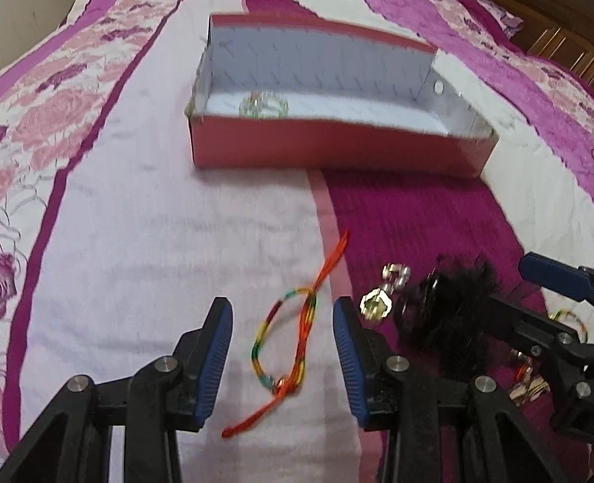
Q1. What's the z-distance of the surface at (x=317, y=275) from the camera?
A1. 6.9 in

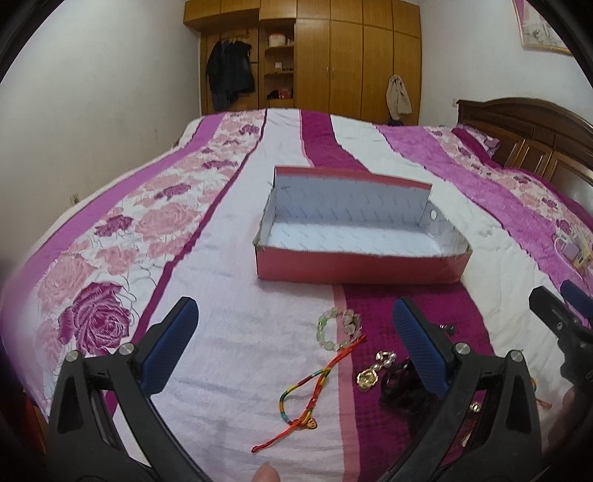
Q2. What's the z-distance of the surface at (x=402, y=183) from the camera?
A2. 13.1 in

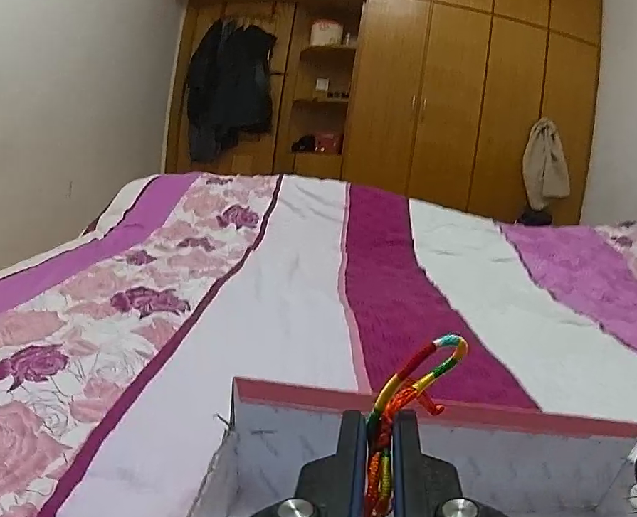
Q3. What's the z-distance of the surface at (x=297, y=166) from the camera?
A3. 113.7 in

